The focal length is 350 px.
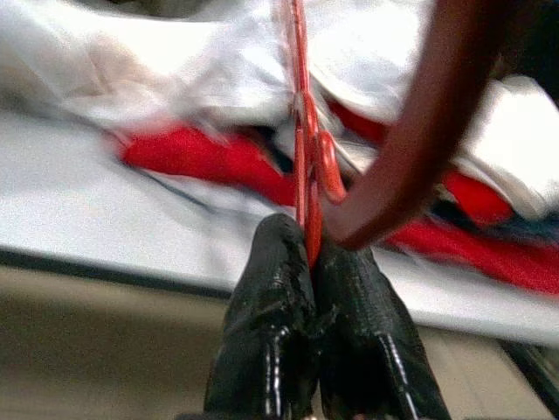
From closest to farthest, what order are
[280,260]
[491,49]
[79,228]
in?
[491,49]
[280,260]
[79,228]

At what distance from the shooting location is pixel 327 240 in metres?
0.076

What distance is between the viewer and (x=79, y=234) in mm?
264

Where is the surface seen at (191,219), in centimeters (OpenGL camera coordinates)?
(-7.6, -1.1, -30.1)

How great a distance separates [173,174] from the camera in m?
0.311

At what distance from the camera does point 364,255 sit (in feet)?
0.230

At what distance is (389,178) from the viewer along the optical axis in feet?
0.177

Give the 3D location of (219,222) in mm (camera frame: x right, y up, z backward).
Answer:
(-52, -14, -305)

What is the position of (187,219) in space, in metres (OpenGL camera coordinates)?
(-0.079, -0.011, -0.300)

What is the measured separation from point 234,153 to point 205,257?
0.092m

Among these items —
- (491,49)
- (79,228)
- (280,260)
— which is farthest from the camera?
(79,228)

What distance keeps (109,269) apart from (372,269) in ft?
0.752

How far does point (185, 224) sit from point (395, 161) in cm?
26.1

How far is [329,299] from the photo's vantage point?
2.53 inches

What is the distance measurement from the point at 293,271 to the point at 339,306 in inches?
0.41

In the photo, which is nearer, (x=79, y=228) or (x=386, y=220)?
(x=386, y=220)

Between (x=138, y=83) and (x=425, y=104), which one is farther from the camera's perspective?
(x=138, y=83)

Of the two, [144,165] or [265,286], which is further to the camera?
[144,165]

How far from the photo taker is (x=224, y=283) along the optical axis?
0.259 meters

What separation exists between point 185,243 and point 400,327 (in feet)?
0.791

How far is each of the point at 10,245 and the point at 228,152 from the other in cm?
17.1

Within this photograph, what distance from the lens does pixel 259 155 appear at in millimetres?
304

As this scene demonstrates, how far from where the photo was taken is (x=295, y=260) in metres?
0.067
